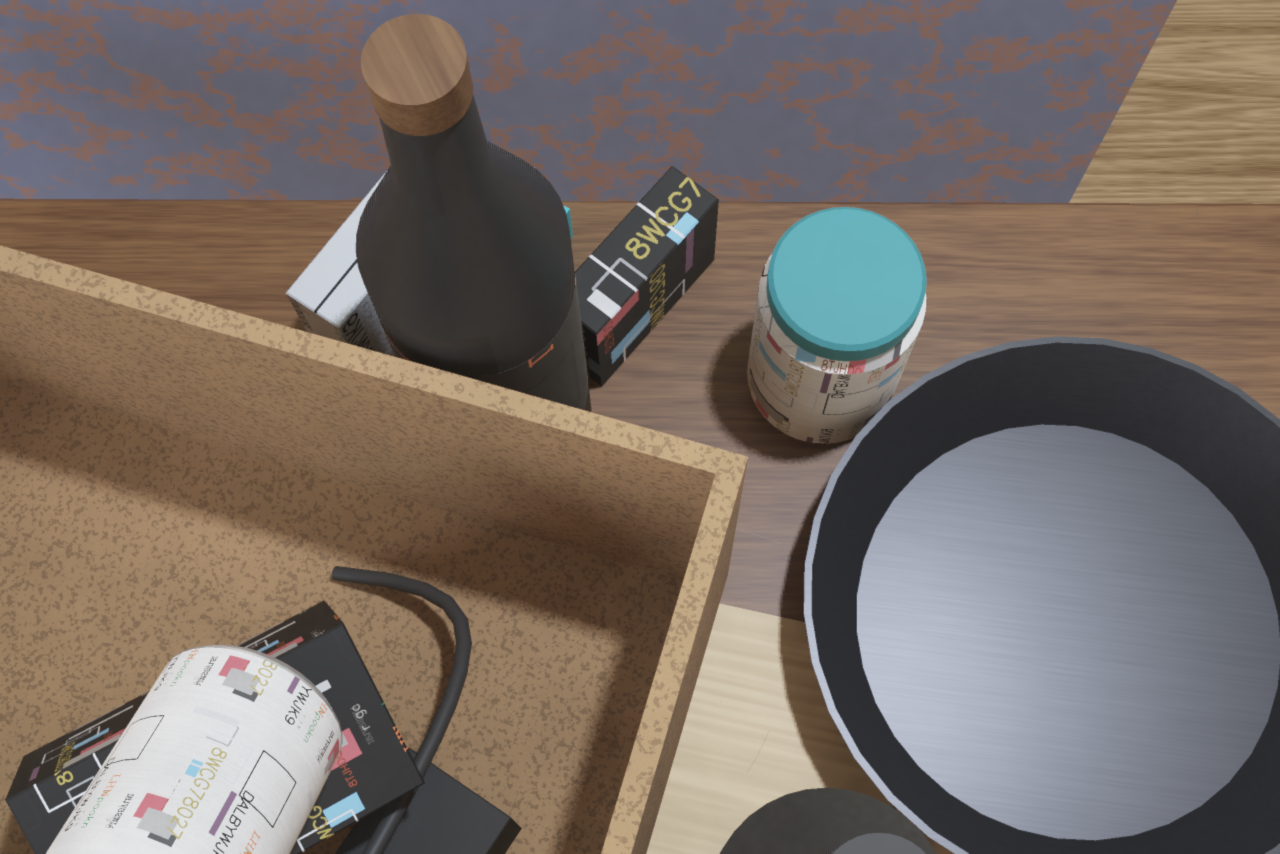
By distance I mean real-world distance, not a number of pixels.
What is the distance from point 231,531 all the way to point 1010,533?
0.353 m

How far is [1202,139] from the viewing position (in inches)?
61.59

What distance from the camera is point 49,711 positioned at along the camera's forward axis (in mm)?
676

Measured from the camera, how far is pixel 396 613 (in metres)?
0.688

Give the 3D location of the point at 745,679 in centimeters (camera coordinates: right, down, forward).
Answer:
(4.6, 11.1, 67.9)

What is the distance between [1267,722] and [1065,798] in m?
0.095

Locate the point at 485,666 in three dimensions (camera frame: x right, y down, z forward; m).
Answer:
(-0.068, 0.105, 0.680)

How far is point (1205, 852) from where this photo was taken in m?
0.625

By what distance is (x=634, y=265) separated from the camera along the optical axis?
0.676 metres

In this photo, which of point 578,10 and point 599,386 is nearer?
point 599,386

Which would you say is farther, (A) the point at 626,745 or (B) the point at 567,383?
(A) the point at 626,745

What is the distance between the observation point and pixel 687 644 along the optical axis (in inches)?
20.21

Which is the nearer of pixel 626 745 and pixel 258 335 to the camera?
pixel 258 335

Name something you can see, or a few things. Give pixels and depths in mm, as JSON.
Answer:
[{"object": "box", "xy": [644, 269], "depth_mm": 676}, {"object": "bottle", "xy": [464, 229], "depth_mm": 499}]

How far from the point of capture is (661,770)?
0.554 metres

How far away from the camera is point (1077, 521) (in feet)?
2.286

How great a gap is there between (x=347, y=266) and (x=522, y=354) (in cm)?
14.6

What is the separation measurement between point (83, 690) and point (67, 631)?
2.8 cm
